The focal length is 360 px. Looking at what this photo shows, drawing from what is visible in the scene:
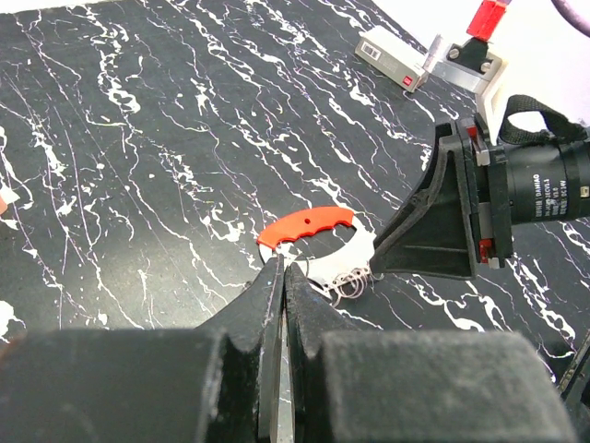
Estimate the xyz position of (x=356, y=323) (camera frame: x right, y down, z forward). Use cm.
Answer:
(6.4, 9.4, 34.0)

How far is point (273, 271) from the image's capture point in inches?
4.98

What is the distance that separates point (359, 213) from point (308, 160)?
8.9cm

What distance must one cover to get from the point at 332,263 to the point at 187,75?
11.70 inches

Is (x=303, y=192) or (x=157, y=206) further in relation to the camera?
(x=303, y=192)

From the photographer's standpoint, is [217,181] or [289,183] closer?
[217,181]

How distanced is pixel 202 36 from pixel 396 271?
422 millimetres

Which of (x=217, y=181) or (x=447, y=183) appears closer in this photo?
(x=447, y=183)

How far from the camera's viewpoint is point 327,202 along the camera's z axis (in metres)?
0.407

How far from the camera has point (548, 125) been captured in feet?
0.720

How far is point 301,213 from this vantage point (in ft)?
1.271

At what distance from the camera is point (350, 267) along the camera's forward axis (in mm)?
370

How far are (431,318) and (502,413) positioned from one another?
36.9cm

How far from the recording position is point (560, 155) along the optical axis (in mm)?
218

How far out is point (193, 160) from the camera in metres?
0.387

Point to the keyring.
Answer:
[304, 226]

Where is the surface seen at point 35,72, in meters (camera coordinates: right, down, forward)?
(-0.276, -0.166, 0.390)

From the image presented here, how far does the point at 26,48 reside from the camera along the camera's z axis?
404 mm
